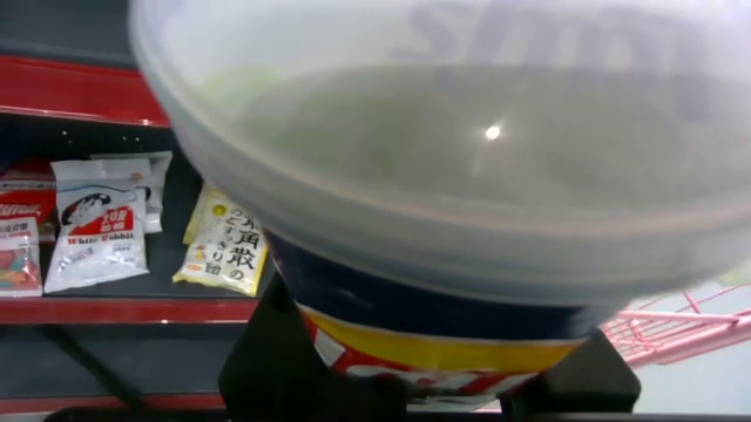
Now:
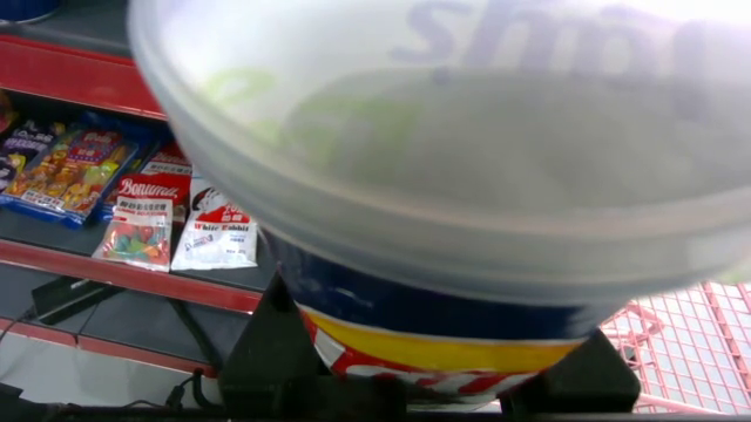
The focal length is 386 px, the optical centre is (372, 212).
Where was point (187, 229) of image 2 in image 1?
[59, 246]
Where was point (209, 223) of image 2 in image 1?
[86, 236]
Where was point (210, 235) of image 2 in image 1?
[89, 248]
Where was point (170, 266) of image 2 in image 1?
[43, 289]
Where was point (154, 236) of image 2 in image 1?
[17, 259]
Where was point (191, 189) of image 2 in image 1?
[58, 203]
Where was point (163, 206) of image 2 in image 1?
[24, 226]
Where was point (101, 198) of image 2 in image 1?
out of view
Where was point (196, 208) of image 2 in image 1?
[67, 222]
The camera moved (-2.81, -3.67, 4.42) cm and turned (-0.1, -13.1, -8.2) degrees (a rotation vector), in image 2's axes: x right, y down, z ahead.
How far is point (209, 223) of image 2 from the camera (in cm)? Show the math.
In image 1: (86, 236)
Lens distortion: small
With the camera's turn undone = (86, 236) rotated by (0.1, 13.1, 8.2) degrees = (204, 202)
Shift in y = 202 - 223 = -21 px
Pixels from centre = 202 - 212 = -10 px
Depth = (focal length * move down - pixels from centre * move ahead) / shift = (386 * (-3.67) - (-10) * 4.42) / (-21) = (-1416.62 - (-44.2)) / (-21) = -1372.42 / (-21) = 65.4 cm
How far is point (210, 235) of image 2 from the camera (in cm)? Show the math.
In image 1: (89, 248)
Lens distortion: small
With the camera's turn undone = (89, 248) rotated by (0.1, 13.1, 8.2) degrees = (205, 213)
Shift in y = 213 - 235 = -22 px
Pixels from centre = 213 - 212 = 1 px
Depth = (focal length * move down - pixels from centre * move ahead) / shift = (386 * (-3.67) - 1 * 4.42) / (-22) = (-1416.62 - 4.42) / (-22) = -1421.04 / (-22) = 64.6 cm
